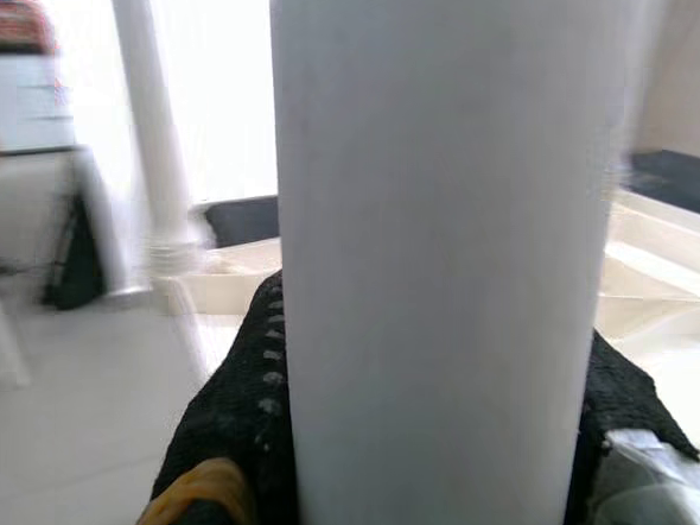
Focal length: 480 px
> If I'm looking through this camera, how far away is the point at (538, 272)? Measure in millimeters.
about 56 millimeters
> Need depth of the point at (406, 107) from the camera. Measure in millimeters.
about 50 millimeters
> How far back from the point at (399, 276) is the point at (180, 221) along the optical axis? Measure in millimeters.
about 349 millimeters
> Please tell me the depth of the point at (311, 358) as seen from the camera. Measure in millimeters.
about 56 millimeters
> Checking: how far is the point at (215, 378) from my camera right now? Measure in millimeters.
about 65 millimeters
